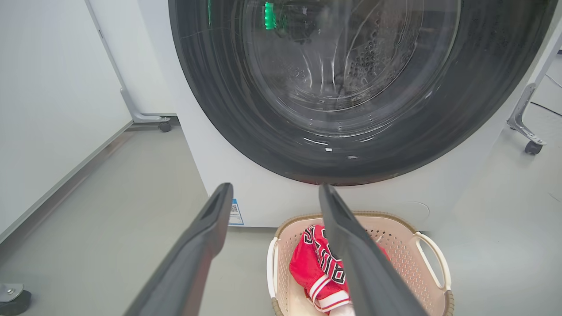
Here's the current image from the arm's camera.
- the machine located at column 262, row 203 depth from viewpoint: 52.5 centimetres
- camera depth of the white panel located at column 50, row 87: 62.0 centimetres
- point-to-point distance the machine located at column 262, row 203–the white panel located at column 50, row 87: 73.8 centimetres
